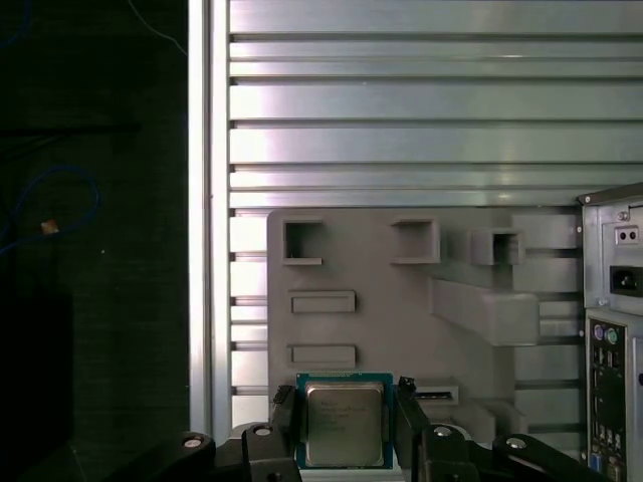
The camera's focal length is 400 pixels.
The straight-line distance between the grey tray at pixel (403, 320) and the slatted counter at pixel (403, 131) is 17.1cm.
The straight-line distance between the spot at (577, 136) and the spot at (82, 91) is 133.7cm.
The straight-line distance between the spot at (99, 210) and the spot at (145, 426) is 67.1cm.
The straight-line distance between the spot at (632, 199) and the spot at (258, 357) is 33.4cm.
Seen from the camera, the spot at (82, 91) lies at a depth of 120.9cm.
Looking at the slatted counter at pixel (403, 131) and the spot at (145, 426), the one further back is the spot at (145, 426).
